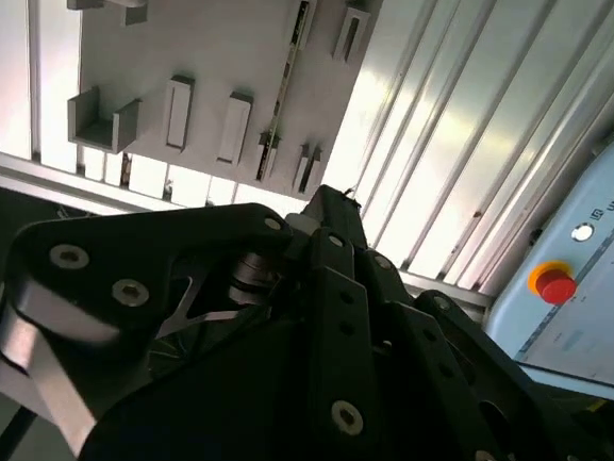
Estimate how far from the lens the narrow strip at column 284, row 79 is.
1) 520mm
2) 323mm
2)
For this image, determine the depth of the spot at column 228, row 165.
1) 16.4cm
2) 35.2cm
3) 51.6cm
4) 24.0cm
2)
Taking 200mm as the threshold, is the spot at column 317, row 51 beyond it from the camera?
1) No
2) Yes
2)
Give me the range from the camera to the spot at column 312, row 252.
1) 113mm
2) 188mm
1)
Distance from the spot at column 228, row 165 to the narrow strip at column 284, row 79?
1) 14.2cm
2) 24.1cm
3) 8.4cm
3)
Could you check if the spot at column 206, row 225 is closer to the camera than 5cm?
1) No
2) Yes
1)
